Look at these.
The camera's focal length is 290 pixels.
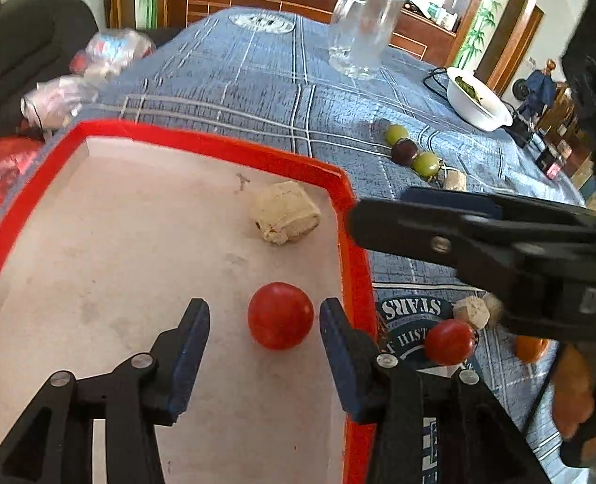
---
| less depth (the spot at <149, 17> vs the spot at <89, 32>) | the spot at <89, 32> |
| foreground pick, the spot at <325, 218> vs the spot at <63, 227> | the spot at <63, 227> |
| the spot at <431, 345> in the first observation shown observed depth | 15.8 cm |
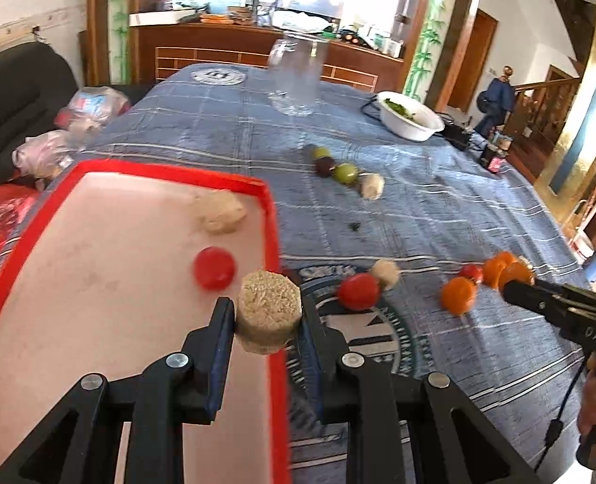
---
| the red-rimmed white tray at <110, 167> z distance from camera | 24.0 cm |
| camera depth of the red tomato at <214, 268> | 19.4 cm |
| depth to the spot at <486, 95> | 246.2 cm |
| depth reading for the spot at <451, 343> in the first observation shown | 15.0 cm |
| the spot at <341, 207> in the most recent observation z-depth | 32.4 cm |
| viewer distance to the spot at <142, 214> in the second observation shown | 23.6 cm |
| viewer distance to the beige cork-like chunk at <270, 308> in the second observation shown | 10.4 cm |
